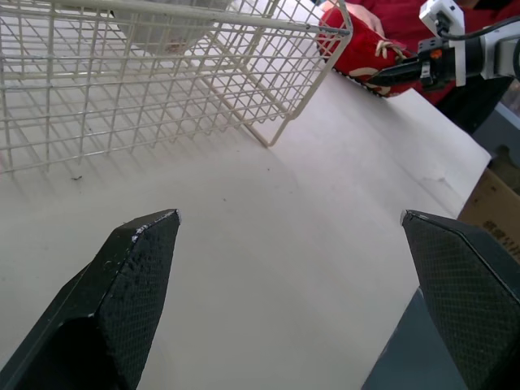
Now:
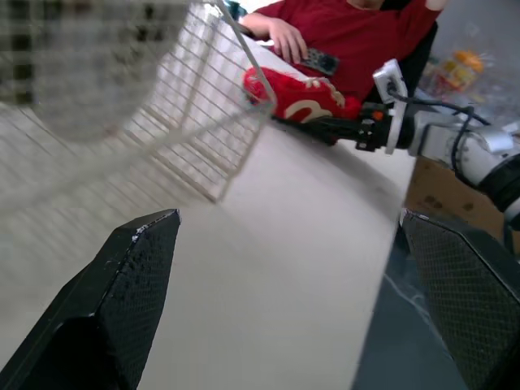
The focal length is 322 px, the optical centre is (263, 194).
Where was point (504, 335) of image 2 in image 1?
on the gripper
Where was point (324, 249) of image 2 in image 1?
[373, 219]
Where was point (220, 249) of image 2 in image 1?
[263, 189]
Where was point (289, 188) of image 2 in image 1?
[345, 153]
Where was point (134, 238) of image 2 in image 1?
on the gripper
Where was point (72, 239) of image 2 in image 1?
[118, 138]
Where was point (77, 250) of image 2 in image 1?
[120, 149]
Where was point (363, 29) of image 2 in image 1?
hidden
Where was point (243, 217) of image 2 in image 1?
[292, 166]
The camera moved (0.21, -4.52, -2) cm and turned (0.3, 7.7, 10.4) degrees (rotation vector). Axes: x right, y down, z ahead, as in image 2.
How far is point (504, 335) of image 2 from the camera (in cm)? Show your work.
Same point in image 1: it moves with the camera, so can't triangulate
Estimated depth: about 6.1 cm
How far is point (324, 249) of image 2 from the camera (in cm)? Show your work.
Same point in image 1: (373, 219)
Lens distortion: small
Corrected for the turn = (373, 219) rotated by (-0.3, -7.7, -10.4) degrees = (329, 204)
Shift in y = 204 - 249 = -45 px
Pixels from centre = 204 - 194 = 10 px
Depth = (focal length * move down - pixels from centre * move ahead) / shift = (322 * (-4.52) - 10 * (-2)) / (-45) = (-1455.44 - (-20)) / (-45) = -1435.44 / (-45) = 31.9 cm
